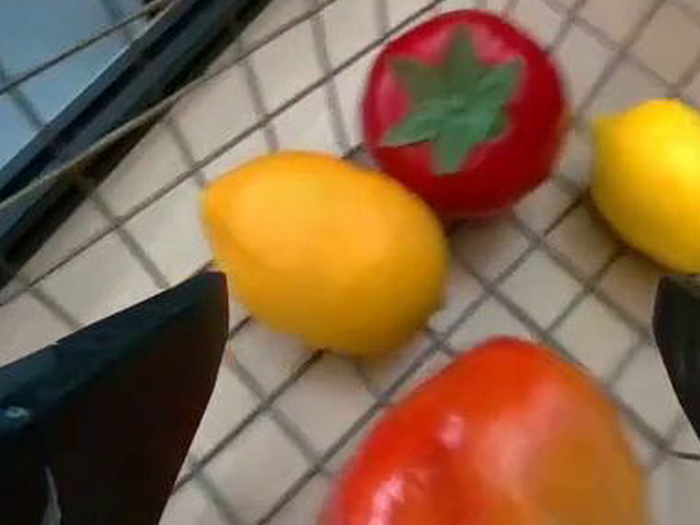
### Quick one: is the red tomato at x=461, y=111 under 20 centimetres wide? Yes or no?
yes

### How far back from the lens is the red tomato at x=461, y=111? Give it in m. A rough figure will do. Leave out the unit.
0.18

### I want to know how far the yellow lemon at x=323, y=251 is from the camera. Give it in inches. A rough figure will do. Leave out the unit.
7

